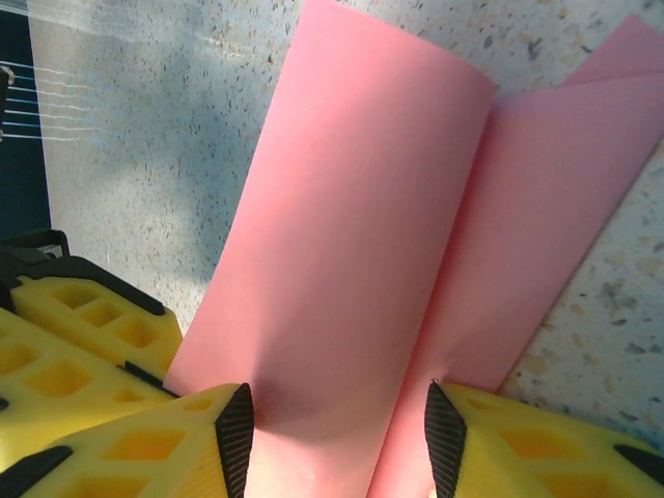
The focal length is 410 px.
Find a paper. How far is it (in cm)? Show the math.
Location: (312, 311)
Endpoints: (239, 207), (540, 318)
Apparent span = sqrt((540 - 239)^2 + (318 - 207)^2) = 321 px
Real span: about 6.7 cm
Depth = focal length * real span / apparent span = 410 * 6.7 / 321 = 8.6 cm
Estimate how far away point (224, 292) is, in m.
0.09
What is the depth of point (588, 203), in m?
0.07
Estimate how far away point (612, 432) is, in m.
0.07
